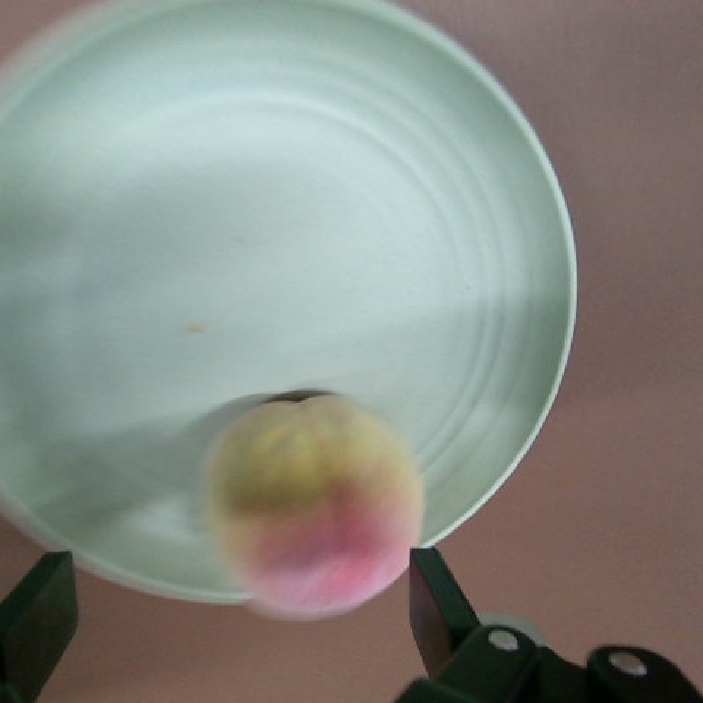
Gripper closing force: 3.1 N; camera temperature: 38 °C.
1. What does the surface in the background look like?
A plain, dull pinkish-brown surface
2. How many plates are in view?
There is one plate.
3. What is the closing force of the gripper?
3.1 N
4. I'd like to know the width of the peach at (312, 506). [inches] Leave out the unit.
3.1
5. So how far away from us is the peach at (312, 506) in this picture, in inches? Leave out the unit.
7.2
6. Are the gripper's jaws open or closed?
The gripper's jaws are open.
